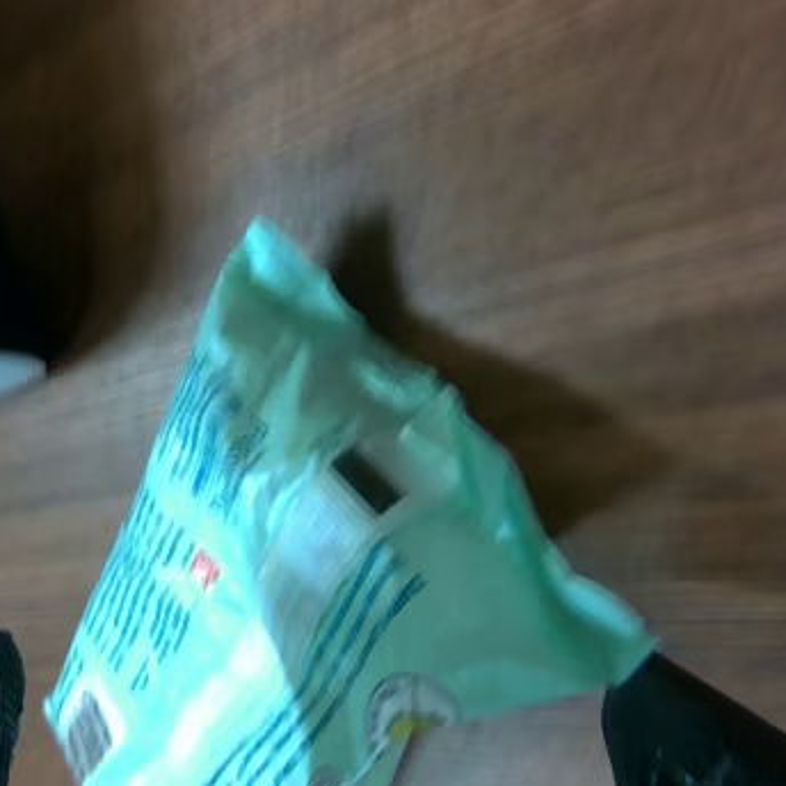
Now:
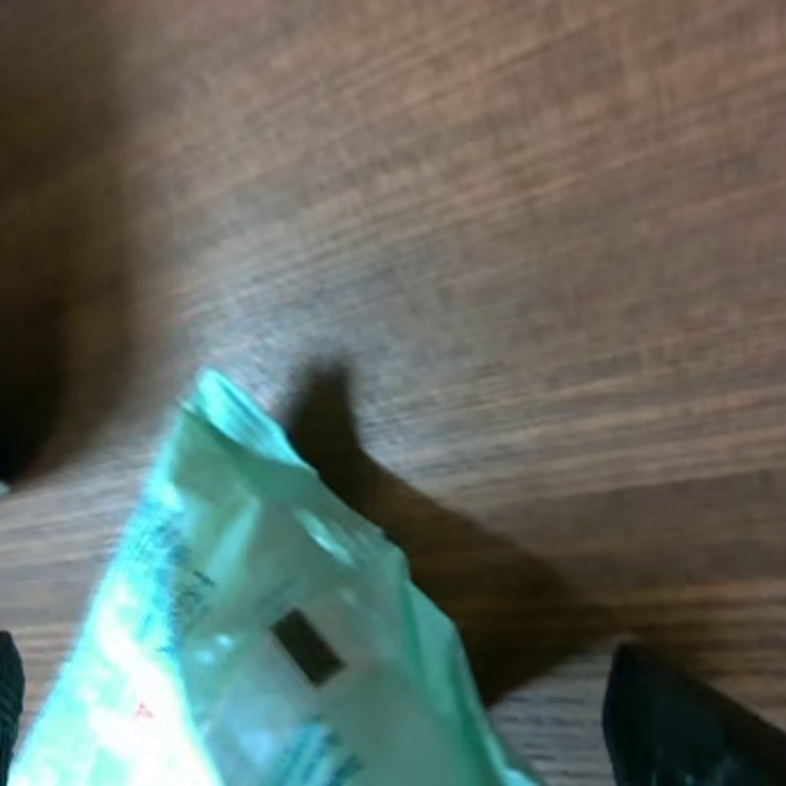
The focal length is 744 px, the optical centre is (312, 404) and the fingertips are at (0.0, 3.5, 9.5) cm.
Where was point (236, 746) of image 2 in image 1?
[297, 578]
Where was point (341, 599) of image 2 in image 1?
[397, 437]
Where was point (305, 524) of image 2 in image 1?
[356, 370]
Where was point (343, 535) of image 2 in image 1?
[396, 379]
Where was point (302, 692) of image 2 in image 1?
[363, 521]
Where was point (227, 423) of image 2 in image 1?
[274, 272]
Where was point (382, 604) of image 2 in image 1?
[439, 441]
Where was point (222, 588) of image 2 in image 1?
[277, 433]
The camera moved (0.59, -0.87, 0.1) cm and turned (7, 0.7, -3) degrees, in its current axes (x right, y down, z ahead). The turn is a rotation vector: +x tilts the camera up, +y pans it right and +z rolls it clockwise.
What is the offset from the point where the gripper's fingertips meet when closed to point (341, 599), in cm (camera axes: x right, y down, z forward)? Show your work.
In image 1: (397, 437)
Lens distortion: small
Corrected for the turn = (397, 437) rotated by (-7, -0.7, 3) degrees = (385, 533)
Disparity in y = 533 - 599 = -66 px
Pixels from centre = 533 - 404 = 129 px
Depth = (focal length * move down - pixels from centre * move ahead) / disparity = (744 * (-0.87) - 129 * 0.1) / (-66) = (-647.28 - 12.9) / (-66) = -660.18 / (-66) = 10.0 cm
Right of the camera = (x - centre x) * depth / focal length = (341 - 312) * 10.0 / 744 = 0.4 cm
Down from the camera = (y - centre y) * depth / focal length = (599 - 404) * 10.0 / 744 = 2.6 cm
Offset = (right, down, depth) - fingertips = (0.4, 2.6, 10.0) - (0.0, 3.5, 9.5) = (0.4, -0.9, 0.5) cm
Is that point where the fingertips would close? maybe
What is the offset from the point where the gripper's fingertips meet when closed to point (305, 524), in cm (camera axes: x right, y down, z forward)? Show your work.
In image 1: (356, 370)
Lens distortion: small
Corrected for the turn = (356, 370) rotated by (-7, -0.7, 3) degrees = (346, 463)
Disparity in y = 463 - 524 = -61 px
Pixels from centre = 463 - 404 = 59 px
Depth = (focal length * move down - pixels from centre * move ahead) / disparity = (744 * (-0.87) - 59 * 0.1) / (-61) = (-647.28 - 5.9) / (-61) = -653.18 / (-61) = 10.7 cm
Right of the camera = (x - centre x) * depth / focal length = (305 - 312) * 10.7 / 744 = -0.1 cm
Down from the camera = (y - centre y) * depth / focal length = (524 - 404) * 10.7 / 744 = 1.7 cm
Offset = (right, down, depth) - fingertips = (-0.1, 1.7, 10.7) - (0.0, 3.5, 9.5) = (-0.1, -1.8, 1.2) cm
Is that point where the fingertips would close? no
